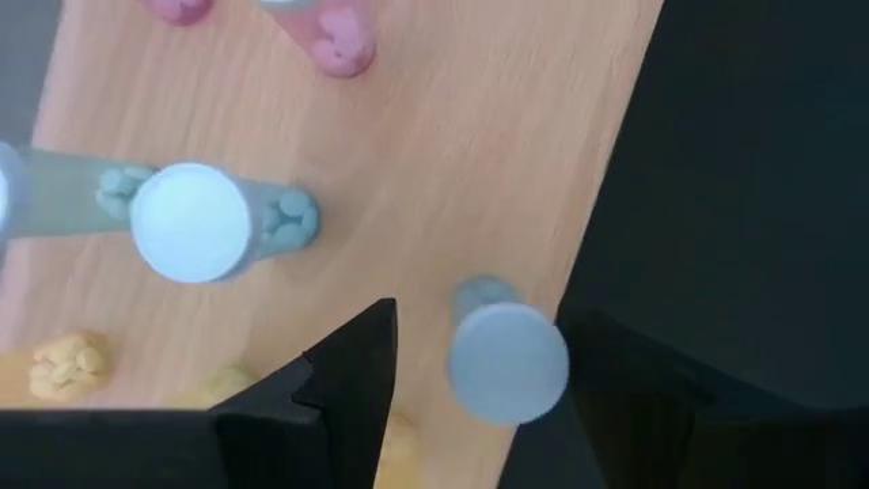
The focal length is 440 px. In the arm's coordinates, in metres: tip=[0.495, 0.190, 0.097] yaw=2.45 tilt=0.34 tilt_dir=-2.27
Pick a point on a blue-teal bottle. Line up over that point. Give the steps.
Blue-teal bottle: at (505, 356)
Where the gripper would land: (478, 325)
Error right in the image ~ 0.003 m
Error up in the image ~ -0.002 m
Image right, in the arm's axes = (cos(yaw), sin(yaw)) = (cos(2.45), sin(2.45)) = (-0.770, 0.638)
Image up, in the arm's axes = (-sin(yaw), cos(yaw)) = (-0.638, -0.770)
Move = error right * image right + error up * image up = 0.003 * (-0.770, 0.638) + (-0.002) * (-0.638, -0.770) = (-0.001, 0.003) m
Target = tip + move = (0.495, 0.190) + (-0.001, 0.003) = (0.494, 0.193) m
Length of the move = sqrt((-0.001)**2 + 0.003**2) = 0.003 m
Lined up to begin with (within 0.02 m)? 0.003 < 0.02, so yes
